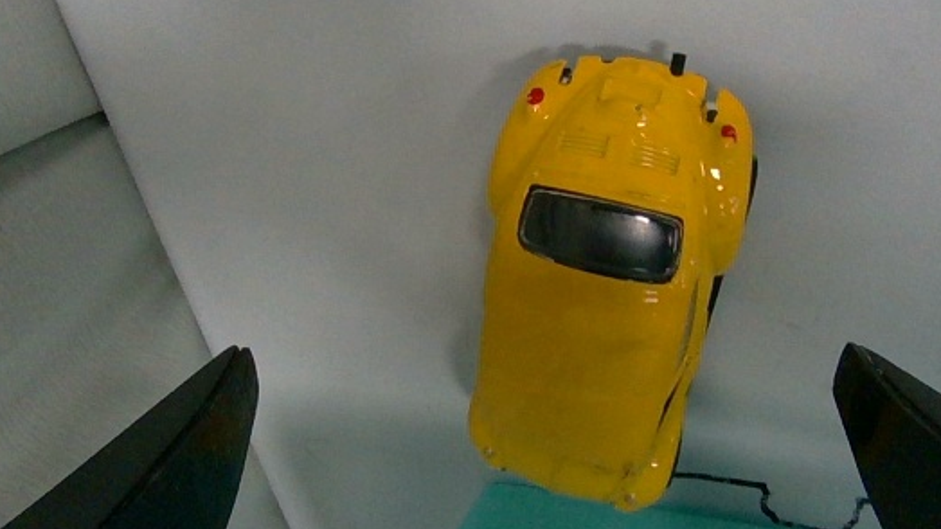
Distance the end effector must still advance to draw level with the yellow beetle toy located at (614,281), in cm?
1.7 cm
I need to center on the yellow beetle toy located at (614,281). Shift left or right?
right
